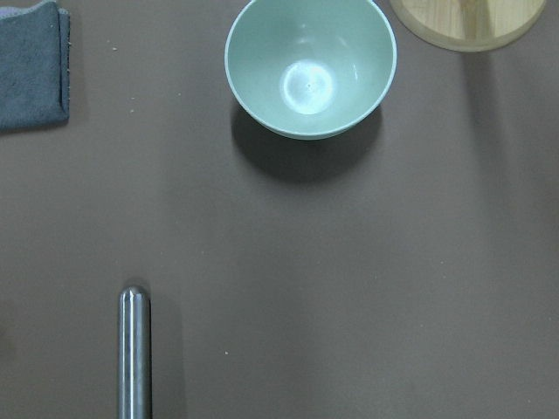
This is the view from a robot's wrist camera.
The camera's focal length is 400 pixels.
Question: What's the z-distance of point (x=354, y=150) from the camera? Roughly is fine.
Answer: about 356 mm

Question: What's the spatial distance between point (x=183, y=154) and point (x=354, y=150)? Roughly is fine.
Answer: about 152 mm

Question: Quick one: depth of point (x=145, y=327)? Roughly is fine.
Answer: about 327 mm

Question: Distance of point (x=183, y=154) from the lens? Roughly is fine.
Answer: about 365 mm

